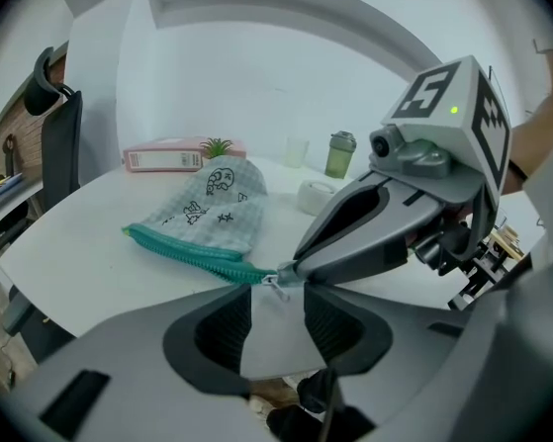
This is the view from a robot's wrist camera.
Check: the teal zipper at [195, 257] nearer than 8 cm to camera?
No
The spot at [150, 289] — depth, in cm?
Approximately 10.1 cm.
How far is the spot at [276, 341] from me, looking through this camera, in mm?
91 mm or so.
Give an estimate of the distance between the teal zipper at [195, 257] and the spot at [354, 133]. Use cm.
They're about 79.5 cm apart.
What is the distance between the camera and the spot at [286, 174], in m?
Maybe 0.417 m.
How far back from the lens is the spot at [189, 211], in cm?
Estimated at 18.3 cm.
